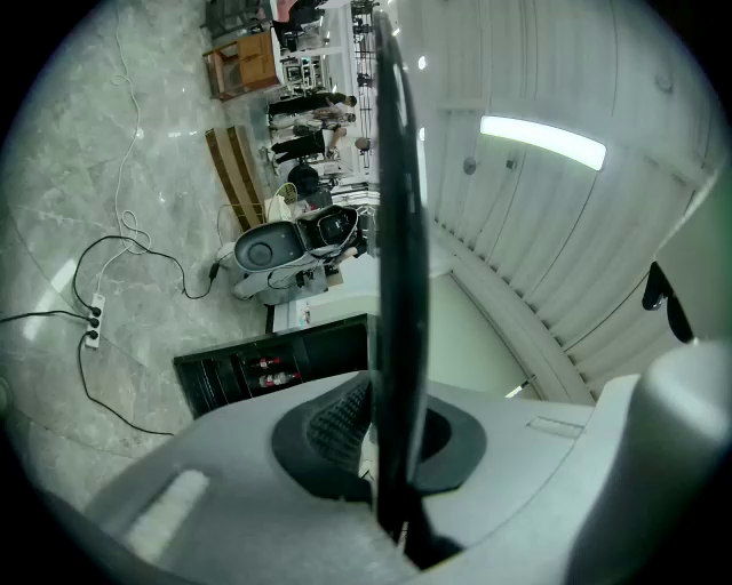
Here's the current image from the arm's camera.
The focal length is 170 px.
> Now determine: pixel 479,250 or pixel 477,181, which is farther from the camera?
Pixel 479,250.
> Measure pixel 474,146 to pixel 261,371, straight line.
Approx. 3.03 m.
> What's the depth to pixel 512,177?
Approx. 1.30 m.
